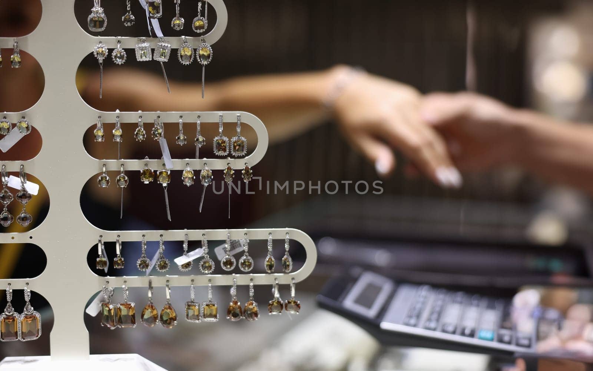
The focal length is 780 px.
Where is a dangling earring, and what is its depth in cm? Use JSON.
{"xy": [23, 200], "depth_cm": 51.9}
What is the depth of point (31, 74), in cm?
64.1
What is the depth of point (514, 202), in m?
0.659
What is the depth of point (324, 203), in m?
0.651
